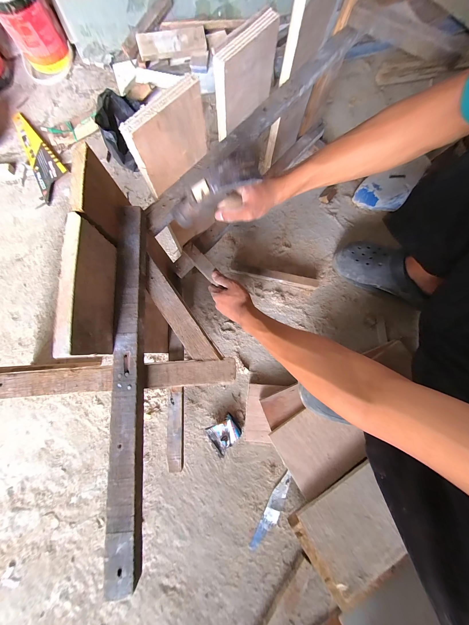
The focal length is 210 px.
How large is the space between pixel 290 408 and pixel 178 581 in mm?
429

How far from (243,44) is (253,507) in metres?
0.80

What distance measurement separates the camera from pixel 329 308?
558mm

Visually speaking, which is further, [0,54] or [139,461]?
[0,54]

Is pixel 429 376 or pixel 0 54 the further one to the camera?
pixel 0 54

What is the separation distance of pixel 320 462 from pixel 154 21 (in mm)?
1341

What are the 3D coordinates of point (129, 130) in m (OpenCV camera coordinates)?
(-0.115, -0.198, 0.226)

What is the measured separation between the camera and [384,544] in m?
0.39

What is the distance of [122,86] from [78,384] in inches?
37.62

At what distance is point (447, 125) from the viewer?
27.4cm

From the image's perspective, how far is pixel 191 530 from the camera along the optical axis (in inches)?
18.01

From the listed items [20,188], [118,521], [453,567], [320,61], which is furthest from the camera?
[20,188]

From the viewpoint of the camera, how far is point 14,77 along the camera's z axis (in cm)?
68.3

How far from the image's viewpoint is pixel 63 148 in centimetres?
62.4

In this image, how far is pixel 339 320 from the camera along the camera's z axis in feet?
1.81

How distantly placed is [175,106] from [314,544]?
74.5 centimetres

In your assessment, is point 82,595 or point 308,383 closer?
point 308,383

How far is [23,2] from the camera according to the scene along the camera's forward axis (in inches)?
21.62

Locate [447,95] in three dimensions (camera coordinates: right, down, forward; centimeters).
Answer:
(26.5, -27.0, 25.7)

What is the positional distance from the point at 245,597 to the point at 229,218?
2.515 feet

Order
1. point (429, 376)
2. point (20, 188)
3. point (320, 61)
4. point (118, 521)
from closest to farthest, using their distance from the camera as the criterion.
1. point (118, 521)
2. point (429, 376)
3. point (320, 61)
4. point (20, 188)

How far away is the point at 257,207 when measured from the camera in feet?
1.15

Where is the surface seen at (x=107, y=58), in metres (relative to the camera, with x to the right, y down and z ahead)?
(-0.424, -0.847, 0.690)
